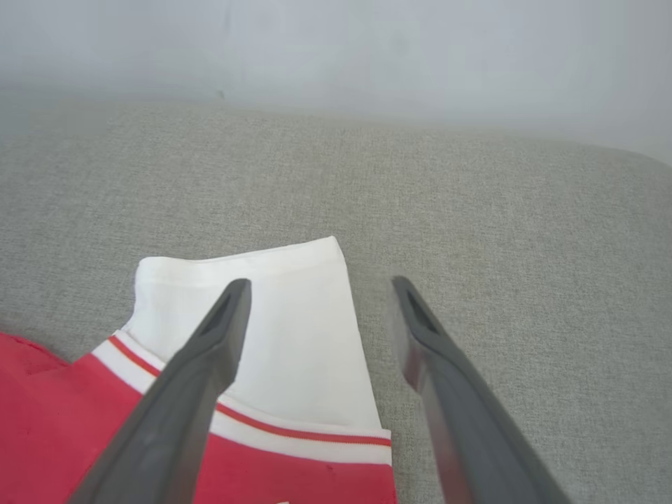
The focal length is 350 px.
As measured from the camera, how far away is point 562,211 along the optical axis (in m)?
0.267

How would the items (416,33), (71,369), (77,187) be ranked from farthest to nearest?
(416,33) → (77,187) → (71,369)

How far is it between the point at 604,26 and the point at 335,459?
1.422ft

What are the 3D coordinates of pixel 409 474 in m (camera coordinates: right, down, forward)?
(0.038, 0.115, 0.168)

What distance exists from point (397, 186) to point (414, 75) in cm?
19.1

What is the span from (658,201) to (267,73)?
400 millimetres

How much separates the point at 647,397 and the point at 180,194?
1.088 ft

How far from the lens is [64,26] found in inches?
14.54

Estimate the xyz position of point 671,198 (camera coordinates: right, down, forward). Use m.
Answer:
(0.289, -0.046, 0.291)

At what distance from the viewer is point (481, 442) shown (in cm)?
6.0

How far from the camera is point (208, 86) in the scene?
0.421m

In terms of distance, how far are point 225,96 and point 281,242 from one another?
0.946 feet

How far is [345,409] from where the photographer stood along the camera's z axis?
0.181m

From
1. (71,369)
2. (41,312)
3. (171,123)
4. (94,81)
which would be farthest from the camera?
(94,81)

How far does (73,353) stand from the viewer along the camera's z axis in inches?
7.38

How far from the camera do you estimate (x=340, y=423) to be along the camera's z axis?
177 mm

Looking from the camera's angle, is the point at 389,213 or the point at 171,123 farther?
the point at 171,123

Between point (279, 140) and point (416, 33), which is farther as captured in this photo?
point (416, 33)

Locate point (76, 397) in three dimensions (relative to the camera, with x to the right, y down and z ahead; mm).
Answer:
(-134, 75, 167)

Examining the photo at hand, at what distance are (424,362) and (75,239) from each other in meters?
0.245

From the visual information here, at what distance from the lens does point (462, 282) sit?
0.225 metres

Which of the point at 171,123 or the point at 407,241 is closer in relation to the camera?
the point at 407,241

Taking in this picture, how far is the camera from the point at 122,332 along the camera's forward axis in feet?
0.619
